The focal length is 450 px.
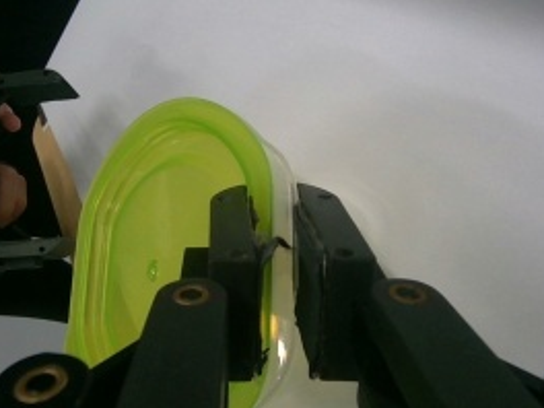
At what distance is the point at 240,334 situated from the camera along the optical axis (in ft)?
0.261

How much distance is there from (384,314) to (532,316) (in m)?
0.079

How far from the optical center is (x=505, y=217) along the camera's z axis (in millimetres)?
136

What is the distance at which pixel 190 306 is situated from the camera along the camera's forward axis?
6.9 cm

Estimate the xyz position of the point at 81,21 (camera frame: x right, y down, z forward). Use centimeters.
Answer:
(-17.8, -17.0, 39.9)

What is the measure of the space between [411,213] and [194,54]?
17.0 cm

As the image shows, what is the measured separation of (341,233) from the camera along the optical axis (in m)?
0.086

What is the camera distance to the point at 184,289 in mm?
74

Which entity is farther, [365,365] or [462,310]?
[462,310]

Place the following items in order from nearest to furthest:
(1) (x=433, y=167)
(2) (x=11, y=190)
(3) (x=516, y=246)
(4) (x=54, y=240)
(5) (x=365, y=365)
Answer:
(5) (x=365, y=365), (3) (x=516, y=246), (1) (x=433, y=167), (4) (x=54, y=240), (2) (x=11, y=190)

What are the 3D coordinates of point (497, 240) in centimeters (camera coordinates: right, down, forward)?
(6.5, 1.0, 13.6)

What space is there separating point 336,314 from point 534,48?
114 mm

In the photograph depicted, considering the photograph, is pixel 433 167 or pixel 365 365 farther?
pixel 433 167

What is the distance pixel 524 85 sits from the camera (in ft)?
0.465

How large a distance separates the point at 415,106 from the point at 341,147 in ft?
0.102

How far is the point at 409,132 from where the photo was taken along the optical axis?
163 millimetres

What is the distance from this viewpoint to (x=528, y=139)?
0.451ft

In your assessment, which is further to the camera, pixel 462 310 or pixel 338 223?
pixel 462 310

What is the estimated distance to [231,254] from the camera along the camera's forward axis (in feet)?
0.264

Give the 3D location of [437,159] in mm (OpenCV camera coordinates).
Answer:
(54, -15, 153)

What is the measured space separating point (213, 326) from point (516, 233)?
0.104 meters

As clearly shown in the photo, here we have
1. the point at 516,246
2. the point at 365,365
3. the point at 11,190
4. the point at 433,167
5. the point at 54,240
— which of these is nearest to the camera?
the point at 365,365
